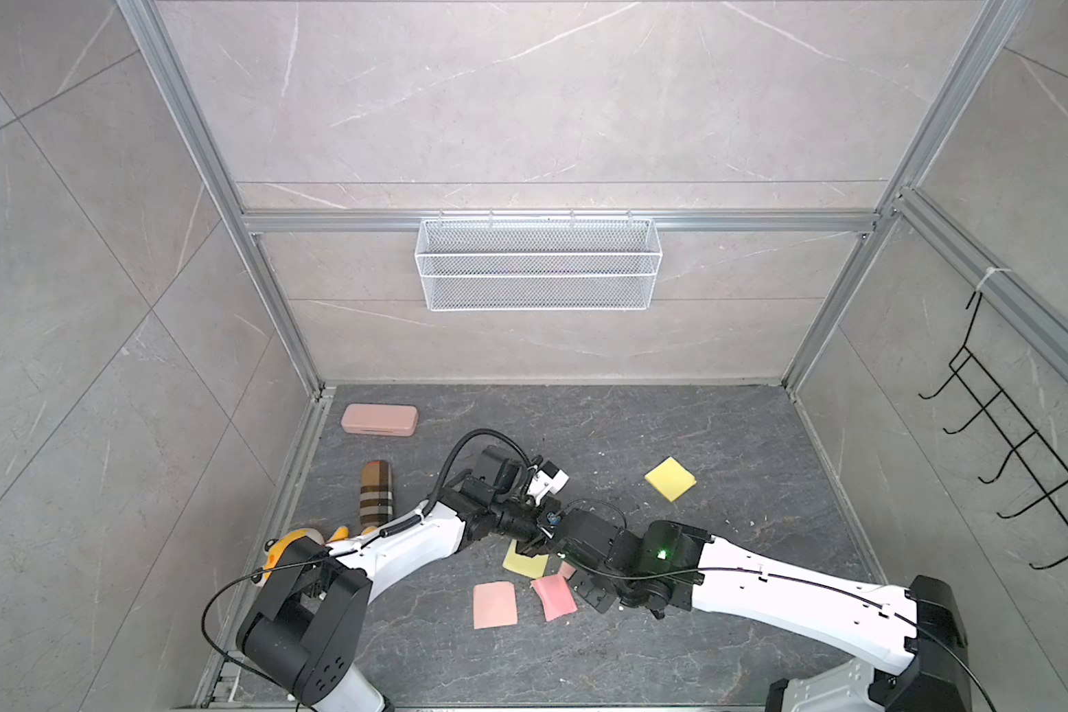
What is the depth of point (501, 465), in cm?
69.7
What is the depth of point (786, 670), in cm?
82.1
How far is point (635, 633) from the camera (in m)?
0.858
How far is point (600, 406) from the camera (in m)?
1.191
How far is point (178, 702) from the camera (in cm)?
79.7
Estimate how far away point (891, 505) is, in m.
0.965
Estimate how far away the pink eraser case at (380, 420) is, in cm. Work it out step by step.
Edge pixels: (341, 420), (418, 420)
Real span ≈ 17.8 cm
Span in pixels = 418 − 341 = 77 px
Focal length ≈ 500 px
Distance from the camera = focal length × real span / span in pixels = 500 × 17.8 / 77 = 115.6 cm
